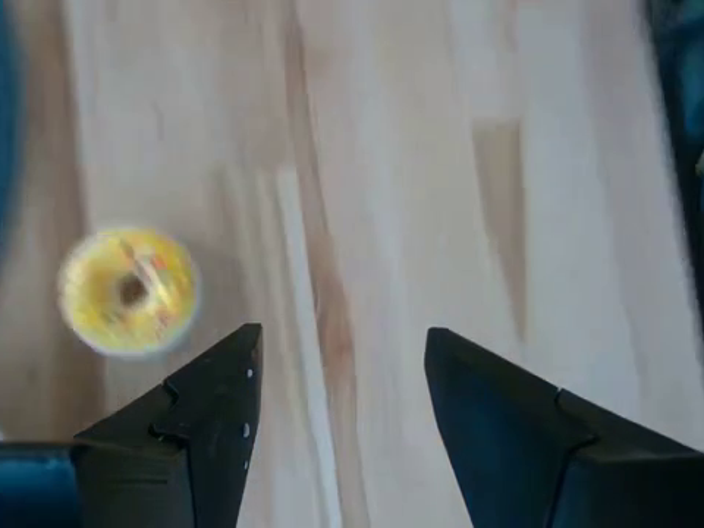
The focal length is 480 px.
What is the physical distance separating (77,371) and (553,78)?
29.4 centimetres

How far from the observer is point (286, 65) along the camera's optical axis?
0.747 feet

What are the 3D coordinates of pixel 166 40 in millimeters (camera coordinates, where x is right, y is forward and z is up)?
(-84, 207, 101)

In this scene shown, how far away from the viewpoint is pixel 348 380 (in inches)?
8.71

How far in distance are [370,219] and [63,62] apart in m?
0.151

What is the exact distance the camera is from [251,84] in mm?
220

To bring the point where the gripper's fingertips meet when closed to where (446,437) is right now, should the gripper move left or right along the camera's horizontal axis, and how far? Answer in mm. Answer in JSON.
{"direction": "right", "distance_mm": 18}

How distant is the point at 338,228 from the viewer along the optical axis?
0.748 ft

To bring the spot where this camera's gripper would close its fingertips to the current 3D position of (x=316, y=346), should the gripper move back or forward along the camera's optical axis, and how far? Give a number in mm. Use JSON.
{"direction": "forward", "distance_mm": 107}

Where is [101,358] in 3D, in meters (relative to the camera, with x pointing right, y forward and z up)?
(-0.101, 0.183, -0.038)

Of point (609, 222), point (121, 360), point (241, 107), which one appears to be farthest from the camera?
point (609, 222)

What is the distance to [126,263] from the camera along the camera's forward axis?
0.179m

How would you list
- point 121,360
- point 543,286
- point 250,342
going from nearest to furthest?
1. point 250,342
2. point 121,360
3. point 543,286

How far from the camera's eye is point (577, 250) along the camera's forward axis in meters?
0.280

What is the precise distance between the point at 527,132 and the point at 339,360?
0.168 meters

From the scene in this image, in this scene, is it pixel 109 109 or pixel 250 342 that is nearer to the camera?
pixel 250 342

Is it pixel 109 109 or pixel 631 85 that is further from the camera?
pixel 631 85

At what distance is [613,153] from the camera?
29.9 centimetres

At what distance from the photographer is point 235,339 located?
9.5 centimetres

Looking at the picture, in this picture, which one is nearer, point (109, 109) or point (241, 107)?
point (109, 109)

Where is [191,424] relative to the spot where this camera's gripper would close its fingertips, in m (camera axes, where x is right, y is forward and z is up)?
(-0.022, -0.049, -0.001)

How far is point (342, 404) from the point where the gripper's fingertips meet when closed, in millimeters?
118

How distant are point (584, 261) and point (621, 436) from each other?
9.36 inches

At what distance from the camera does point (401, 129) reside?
247 mm

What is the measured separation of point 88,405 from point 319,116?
6.45 inches

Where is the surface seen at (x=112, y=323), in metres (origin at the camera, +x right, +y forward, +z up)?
(-0.092, 0.173, -0.023)

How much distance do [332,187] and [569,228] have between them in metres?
0.143
